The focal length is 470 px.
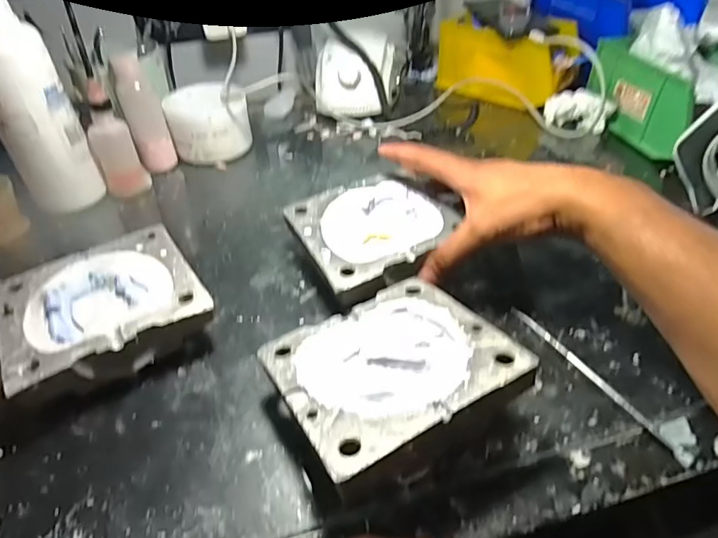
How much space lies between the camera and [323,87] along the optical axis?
615 mm

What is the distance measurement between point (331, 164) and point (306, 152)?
4.4 cm

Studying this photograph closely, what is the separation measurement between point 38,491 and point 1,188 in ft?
1.018

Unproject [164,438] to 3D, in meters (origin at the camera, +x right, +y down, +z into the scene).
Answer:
(-0.123, 0.107, 0.299)

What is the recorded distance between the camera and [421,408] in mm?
244

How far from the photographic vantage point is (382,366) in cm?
26.8

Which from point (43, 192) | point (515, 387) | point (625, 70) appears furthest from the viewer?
point (625, 70)

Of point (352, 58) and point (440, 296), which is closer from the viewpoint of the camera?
point (440, 296)

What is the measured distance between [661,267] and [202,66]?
644 mm

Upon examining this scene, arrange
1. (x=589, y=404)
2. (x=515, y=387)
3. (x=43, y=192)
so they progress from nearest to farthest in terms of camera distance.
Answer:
(x=515, y=387) → (x=589, y=404) → (x=43, y=192)

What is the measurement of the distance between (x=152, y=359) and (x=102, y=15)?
47.7 cm

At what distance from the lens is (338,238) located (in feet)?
1.269

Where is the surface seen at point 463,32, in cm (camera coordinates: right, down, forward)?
(14.2, -32.2, 64.4)

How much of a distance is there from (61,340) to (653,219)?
0.377 m

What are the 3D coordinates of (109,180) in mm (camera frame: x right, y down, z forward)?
(-265, -94, 505)

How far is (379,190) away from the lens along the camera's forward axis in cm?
41.5

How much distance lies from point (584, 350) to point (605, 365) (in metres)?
0.017

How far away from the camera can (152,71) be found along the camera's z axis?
0.506 meters

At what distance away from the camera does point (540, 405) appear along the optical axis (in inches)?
12.09

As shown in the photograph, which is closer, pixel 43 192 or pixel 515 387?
pixel 515 387

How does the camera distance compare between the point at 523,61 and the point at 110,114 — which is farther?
the point at 523,61

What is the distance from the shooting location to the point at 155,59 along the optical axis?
0.518m

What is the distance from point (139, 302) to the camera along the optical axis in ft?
1.091
